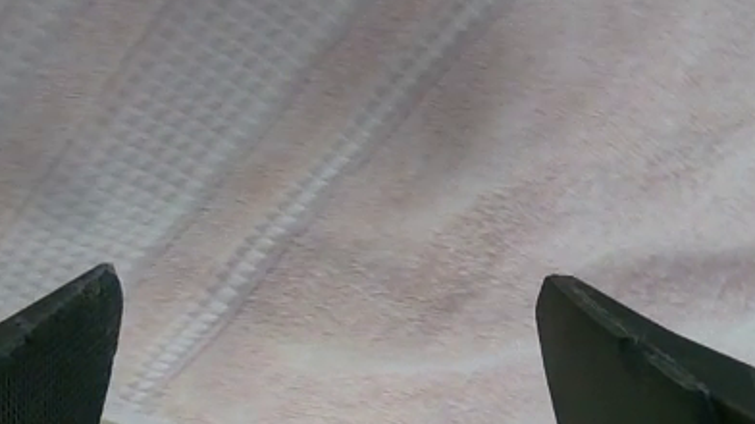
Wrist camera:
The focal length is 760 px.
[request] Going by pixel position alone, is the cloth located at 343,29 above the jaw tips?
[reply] Yep.
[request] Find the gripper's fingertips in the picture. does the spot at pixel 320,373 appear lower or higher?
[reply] Lower.
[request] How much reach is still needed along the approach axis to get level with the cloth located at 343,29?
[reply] 4 cm forward.
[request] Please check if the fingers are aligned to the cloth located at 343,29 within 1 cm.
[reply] Nope.
